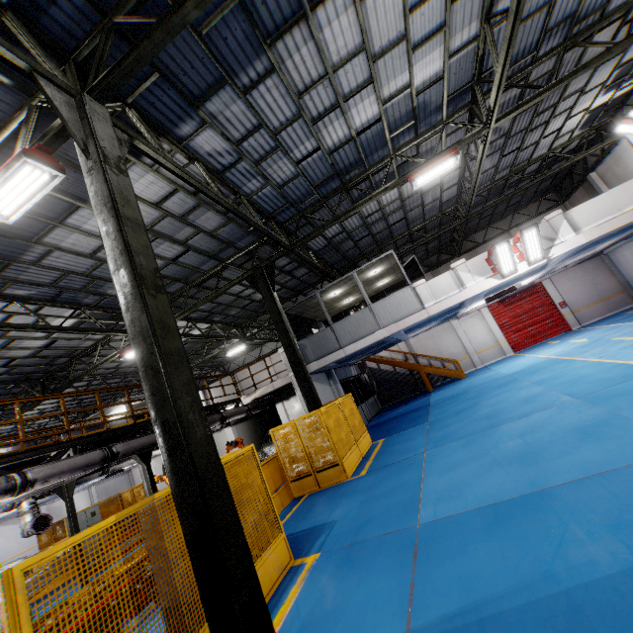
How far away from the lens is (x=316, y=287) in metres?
20.8

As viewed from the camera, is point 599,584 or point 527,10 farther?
point 527,10

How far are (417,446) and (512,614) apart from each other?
716 centimetres

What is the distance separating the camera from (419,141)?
10844mm

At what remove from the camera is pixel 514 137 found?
1354 centimetres

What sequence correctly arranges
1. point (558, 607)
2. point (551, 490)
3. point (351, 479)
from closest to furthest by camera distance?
1. point (558, 607)
2. point (551, 490)
3. point (351, 479)

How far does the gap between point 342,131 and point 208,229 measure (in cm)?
536

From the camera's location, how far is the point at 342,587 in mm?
4520

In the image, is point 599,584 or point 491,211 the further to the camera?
point 491,211

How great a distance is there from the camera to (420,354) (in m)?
24.1

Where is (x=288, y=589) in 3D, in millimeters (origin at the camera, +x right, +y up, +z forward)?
(-450, -4368, 5055)

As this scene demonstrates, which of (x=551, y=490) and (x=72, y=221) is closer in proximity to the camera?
(x=551, y=490)

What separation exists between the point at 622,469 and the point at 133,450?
11.1 meters

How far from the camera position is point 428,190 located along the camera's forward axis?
48.1 feet

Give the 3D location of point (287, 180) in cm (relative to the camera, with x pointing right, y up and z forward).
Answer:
(-94, 438, 1019)

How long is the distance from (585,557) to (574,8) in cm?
1270

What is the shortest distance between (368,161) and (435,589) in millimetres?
11254

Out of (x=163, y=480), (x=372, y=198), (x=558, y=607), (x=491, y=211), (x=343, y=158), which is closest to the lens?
(x=558, y=607)

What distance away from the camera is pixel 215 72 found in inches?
251

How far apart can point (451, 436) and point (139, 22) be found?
11356mm

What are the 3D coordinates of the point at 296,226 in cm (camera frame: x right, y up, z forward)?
(-77, 341, 1205)

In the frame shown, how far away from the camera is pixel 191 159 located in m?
7.81

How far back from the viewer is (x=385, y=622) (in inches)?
139
